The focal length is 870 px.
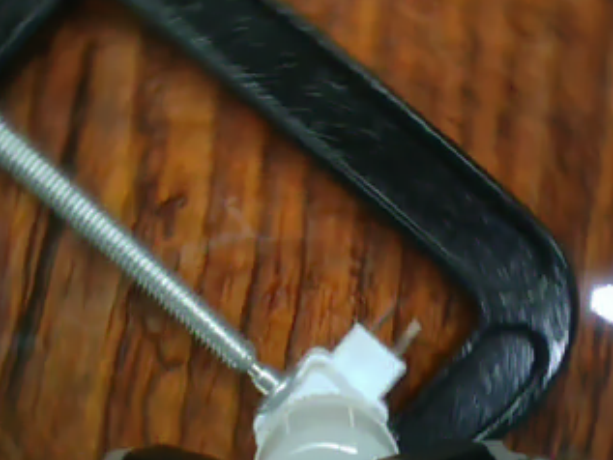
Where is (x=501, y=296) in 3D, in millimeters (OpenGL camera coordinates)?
(82, -28, -366)

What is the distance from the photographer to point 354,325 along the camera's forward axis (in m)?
0.371

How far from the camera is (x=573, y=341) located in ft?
1.209

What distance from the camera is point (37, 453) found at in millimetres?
387

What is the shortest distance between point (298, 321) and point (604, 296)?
0.438ft

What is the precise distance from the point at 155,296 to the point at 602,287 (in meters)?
0.192

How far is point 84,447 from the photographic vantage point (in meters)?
0.386

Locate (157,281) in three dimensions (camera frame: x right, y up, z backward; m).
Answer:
(-0.062, -0.021, -0.364)

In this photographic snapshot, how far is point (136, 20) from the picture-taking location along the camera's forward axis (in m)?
0.381

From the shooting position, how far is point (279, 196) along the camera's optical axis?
0.381 m

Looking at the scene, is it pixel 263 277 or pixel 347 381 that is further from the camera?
pixel 263 277

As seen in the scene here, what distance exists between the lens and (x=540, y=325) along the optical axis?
0.366 metres

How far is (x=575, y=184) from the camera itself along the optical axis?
1.240 feet

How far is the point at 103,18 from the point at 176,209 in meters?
0.089

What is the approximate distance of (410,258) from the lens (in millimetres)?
380

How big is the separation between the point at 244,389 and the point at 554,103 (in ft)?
0.603

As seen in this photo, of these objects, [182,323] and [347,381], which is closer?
[347,381]

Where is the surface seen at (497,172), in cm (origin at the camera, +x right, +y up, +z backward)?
(8.4, 2.5, -37.9)

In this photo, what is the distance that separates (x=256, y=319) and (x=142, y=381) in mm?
57

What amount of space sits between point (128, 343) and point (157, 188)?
0.226 ft
